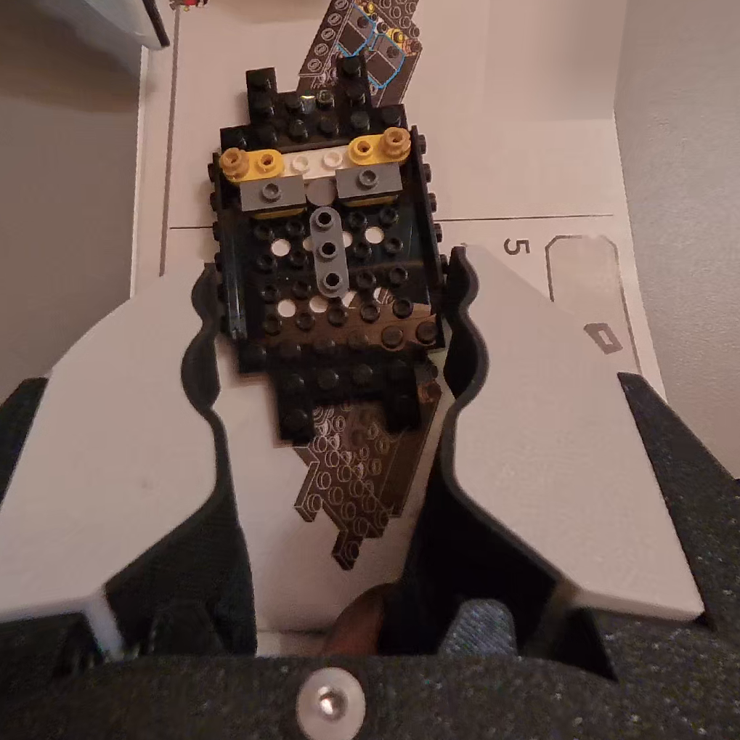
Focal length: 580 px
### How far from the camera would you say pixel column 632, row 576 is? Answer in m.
0.068

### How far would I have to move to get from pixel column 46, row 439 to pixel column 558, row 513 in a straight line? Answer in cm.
6.8

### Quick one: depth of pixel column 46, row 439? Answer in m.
0.080

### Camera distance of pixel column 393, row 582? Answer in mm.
136

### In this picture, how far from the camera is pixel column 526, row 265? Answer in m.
0.149

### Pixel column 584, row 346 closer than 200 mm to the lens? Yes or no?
Yes

